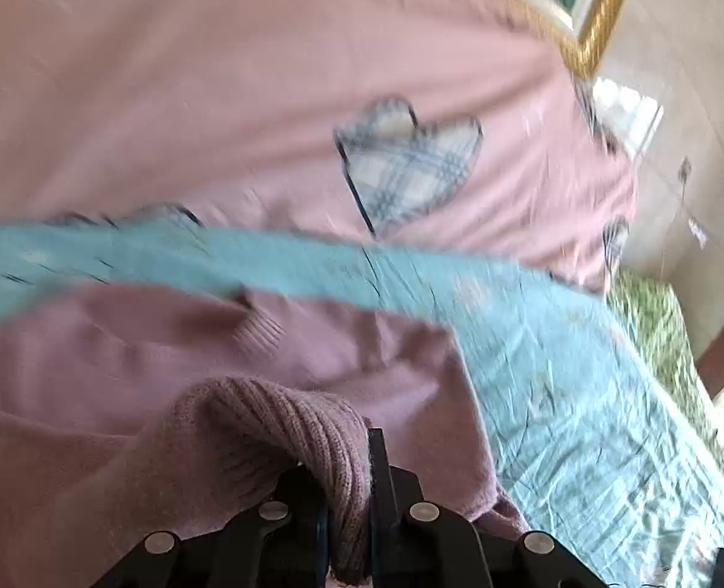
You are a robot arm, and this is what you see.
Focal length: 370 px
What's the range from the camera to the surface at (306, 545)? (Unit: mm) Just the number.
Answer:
63
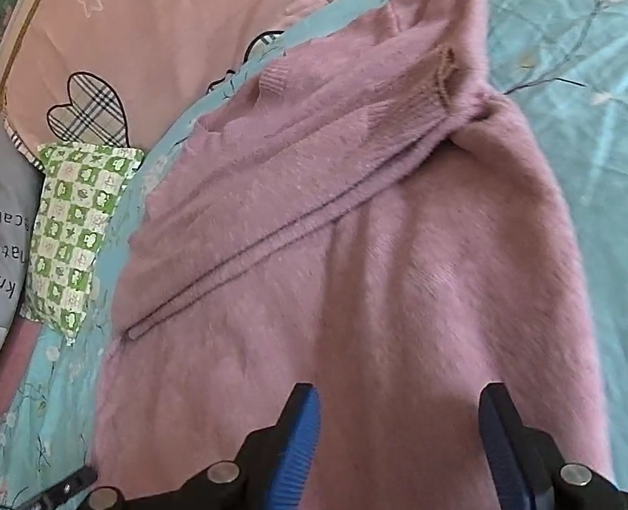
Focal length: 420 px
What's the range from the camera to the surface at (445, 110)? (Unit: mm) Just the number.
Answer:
219
